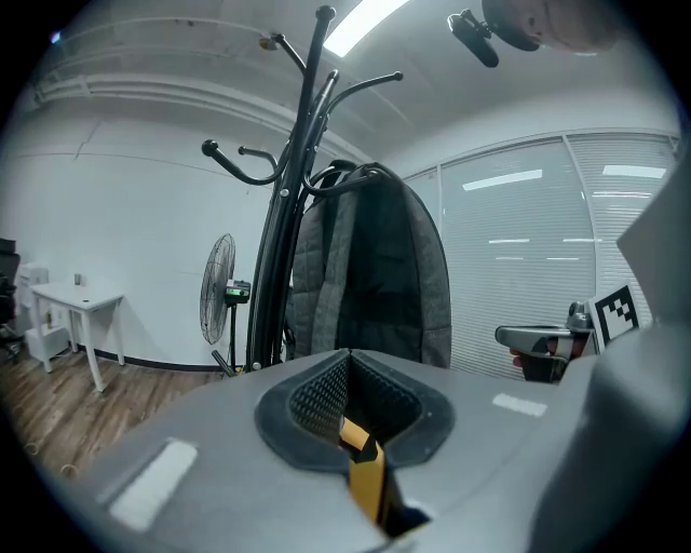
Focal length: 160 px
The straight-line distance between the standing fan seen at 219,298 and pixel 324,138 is 174.1 centimetres.
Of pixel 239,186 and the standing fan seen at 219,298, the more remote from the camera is pixel 239,186.
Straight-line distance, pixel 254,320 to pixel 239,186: 175.6 centimetres.
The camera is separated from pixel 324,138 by 138.0 centimetres.
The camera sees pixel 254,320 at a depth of 19.5 centimetres.
